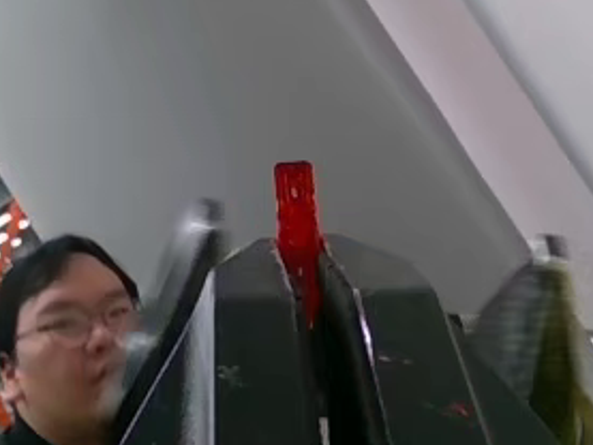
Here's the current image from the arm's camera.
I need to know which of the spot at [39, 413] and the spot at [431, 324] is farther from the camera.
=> the spot at [39, 413]
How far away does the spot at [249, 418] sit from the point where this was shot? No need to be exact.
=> 6 centimeters
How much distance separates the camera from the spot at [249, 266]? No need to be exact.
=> 8 centimeters
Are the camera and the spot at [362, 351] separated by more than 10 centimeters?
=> no
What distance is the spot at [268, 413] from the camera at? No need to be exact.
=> 6 centimeters
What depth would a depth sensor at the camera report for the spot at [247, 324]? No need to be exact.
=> 7 centimeters
